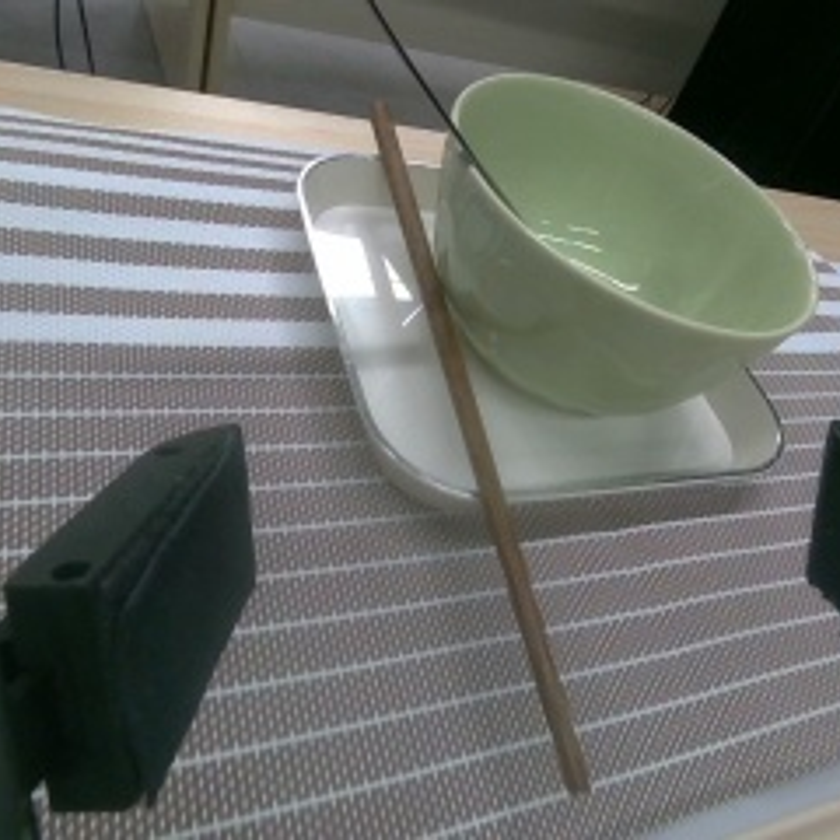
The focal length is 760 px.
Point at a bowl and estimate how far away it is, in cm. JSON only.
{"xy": [631, 204], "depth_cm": 27.6}
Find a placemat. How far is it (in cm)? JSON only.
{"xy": [19, 285], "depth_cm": 21.0}
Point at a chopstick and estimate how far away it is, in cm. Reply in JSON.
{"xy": [446, 337], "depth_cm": 22.1}
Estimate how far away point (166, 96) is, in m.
0.334
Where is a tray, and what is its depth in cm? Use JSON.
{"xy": [568, 453], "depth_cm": 23.8}
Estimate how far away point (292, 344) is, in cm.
23.2
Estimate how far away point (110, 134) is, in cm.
28.3
